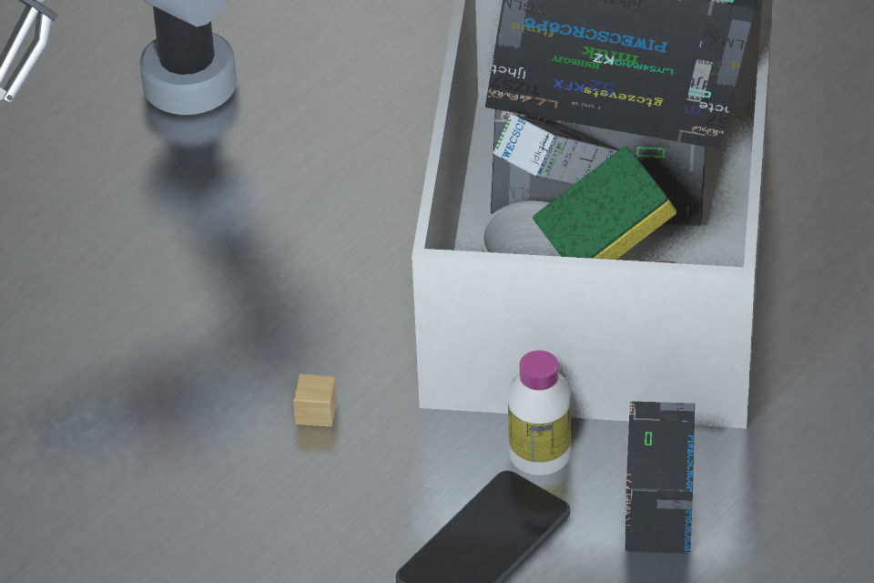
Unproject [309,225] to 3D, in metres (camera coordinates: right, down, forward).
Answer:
(-0.107, -0.056, 2.834)

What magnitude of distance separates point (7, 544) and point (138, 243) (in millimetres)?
339

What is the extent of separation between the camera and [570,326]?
2.596 m

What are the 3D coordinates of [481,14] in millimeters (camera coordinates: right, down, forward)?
(38, -237, 2872)

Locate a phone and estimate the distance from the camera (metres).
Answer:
(489, 535), 2.575 metres

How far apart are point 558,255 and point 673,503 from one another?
29.8cm

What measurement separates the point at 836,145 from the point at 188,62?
22.14 inches

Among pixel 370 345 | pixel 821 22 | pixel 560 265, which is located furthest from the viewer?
pixel 821 22

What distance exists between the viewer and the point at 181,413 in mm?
2685

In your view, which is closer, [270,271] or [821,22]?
[270,271]

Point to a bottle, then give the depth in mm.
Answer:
(539, 415), 2579 mm

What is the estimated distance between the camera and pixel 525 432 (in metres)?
2.596

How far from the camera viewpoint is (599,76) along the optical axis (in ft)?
8.771

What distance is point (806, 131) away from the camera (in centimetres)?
289.8

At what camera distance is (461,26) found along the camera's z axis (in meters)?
2.750

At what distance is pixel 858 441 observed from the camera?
2643 millimetres

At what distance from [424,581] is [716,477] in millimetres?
250

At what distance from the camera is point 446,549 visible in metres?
2.566

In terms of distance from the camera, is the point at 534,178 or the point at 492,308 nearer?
the point at 492,308
